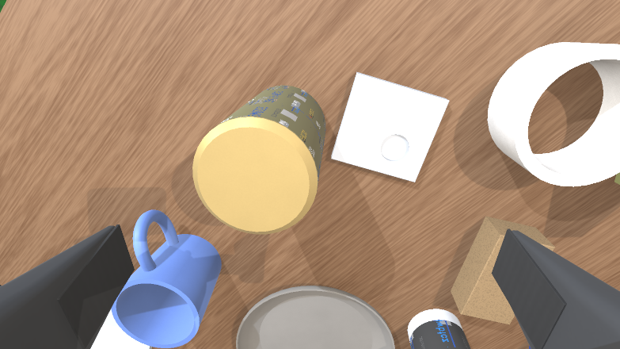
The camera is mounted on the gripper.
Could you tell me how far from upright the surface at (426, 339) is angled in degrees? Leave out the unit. 0
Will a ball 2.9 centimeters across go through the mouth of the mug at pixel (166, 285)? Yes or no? yes
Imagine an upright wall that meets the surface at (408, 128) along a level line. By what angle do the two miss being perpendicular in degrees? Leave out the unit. 0
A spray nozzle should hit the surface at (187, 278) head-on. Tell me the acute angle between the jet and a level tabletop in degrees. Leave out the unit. 4
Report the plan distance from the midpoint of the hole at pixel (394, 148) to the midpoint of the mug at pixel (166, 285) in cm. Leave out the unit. 22.5
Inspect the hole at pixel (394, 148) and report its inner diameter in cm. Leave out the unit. 2.3
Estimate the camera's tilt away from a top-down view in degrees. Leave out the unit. 22
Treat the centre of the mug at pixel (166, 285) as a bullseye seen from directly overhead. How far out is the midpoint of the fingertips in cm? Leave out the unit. 20.3
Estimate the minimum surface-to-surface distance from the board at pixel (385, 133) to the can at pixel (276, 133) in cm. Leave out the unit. 1.0
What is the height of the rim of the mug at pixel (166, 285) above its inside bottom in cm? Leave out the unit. 6.7
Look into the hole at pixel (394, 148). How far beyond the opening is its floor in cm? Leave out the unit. 0.4
